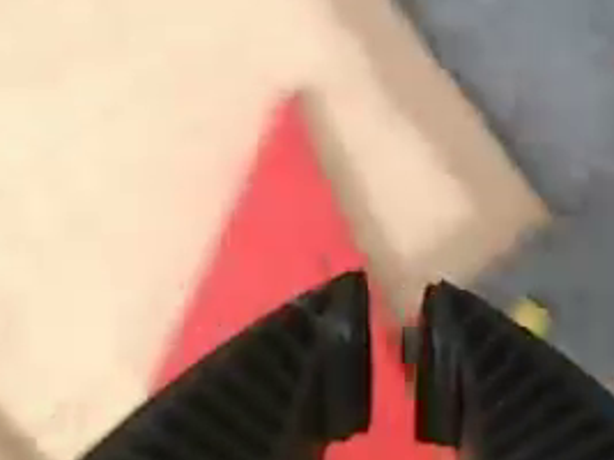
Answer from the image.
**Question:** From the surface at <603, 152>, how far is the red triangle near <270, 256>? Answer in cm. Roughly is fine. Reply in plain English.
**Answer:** Straight-line distance, the surface at <603, 152> to the red triangle near <270, 256>: 7 cm.

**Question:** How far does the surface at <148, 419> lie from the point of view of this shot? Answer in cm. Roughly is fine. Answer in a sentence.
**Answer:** Along the camera's viewing axis, the surface at <148, 419> is 10 cm out.

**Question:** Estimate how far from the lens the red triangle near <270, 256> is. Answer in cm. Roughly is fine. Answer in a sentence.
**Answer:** The z-distance from the camera to the red triangle near <270, 256> is 21 cm.

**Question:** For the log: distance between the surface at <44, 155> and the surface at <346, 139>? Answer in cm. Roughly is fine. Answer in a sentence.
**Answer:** From the surface at <44, 155> to the surface at <346, 139> it is 6 cm.

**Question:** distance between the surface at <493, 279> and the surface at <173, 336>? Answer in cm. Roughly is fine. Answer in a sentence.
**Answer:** The vector from the surface at <493, 279> to the surface at <173, 336> has a length of 7 cm.

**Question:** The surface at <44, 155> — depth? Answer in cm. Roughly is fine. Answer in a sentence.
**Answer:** Measured from the camera, the surface at <44, 155> is 21 cm away.

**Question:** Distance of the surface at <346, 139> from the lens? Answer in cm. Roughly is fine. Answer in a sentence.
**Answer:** The range from the camera to the surface at <346, 139> is 21 cm.

